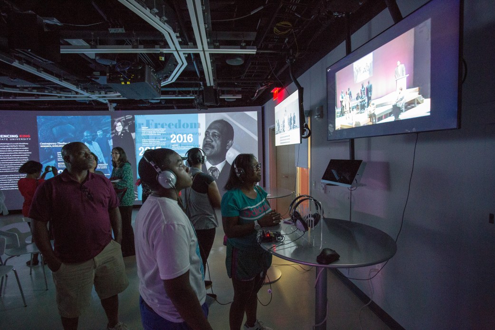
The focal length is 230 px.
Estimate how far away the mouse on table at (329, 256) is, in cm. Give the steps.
Opposite edges: (316, 256), (339, 256)
Physical size ≈ 13.1 cm
Apparent size = 339 - 316 = 23 px
Depth = focal length * physical size / apparent size = 230 * 13.1 / 23 = 131.0 cm
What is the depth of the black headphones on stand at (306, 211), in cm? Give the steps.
Opposite edges: (304, 194), (304, 232)
Physical size ≈ 26.4 cm
Apparent size = 232 - 194 = 38 px
Depth = focal length * physical size / apparent size = 230 * 26.4 / 38 = 159.8 cm
